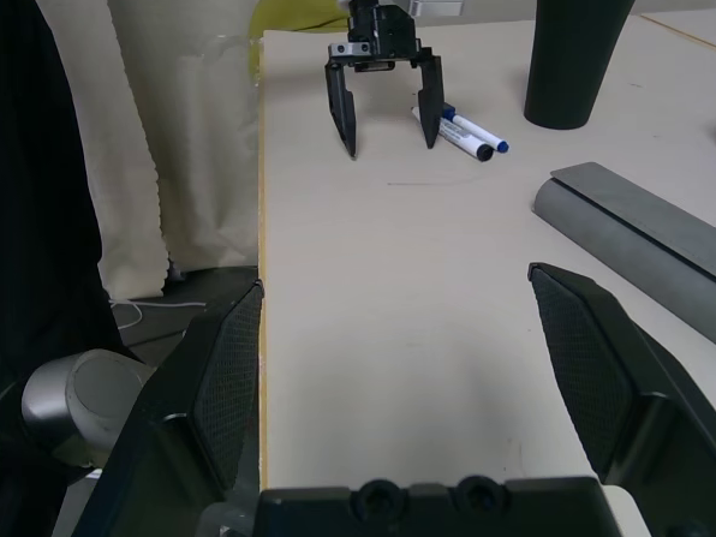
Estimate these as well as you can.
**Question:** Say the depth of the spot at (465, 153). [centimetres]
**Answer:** About 40 centimetres

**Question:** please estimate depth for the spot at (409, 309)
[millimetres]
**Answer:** About 263 millimetres

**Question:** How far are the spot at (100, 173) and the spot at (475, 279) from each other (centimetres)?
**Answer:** About 104 centimetres

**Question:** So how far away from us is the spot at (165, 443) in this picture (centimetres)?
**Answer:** About 8 centimetres

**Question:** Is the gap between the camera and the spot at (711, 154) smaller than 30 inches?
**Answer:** Yes

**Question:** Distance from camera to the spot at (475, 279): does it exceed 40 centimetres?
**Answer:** No

